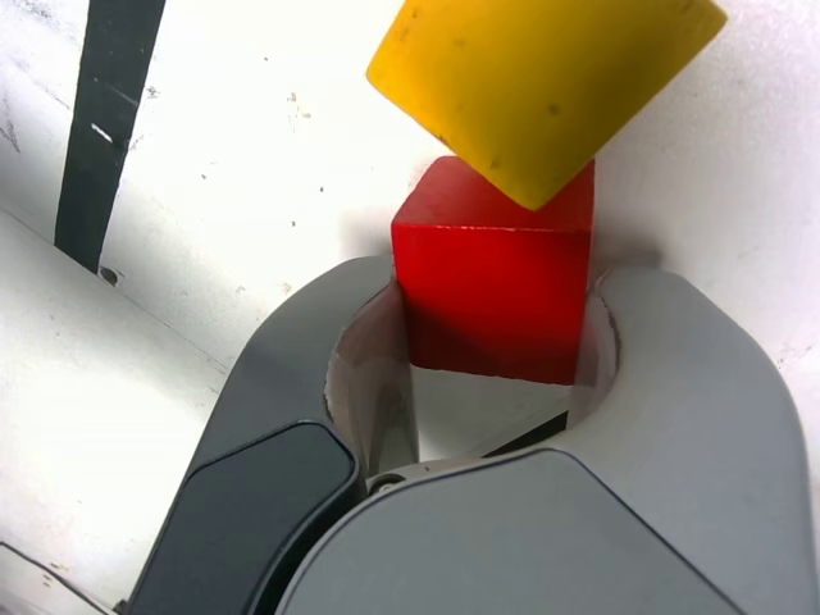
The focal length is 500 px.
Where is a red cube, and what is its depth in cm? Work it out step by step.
Pixel: (491, 272)
Endpoints: (396, 264), (586, 274)
Apparent size = √((586 − 396)² + (274 − 264)²) = 190 px
Real size ≈ 3.9 cm
Distance from the camera = focal length × real size / apparent size = 500 × 3.9 / 190 = 10.3 cm
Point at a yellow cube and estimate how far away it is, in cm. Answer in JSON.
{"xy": [525, 83], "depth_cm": 8.2}
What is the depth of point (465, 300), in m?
0.109
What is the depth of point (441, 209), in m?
0.108
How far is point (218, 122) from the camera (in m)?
0.147
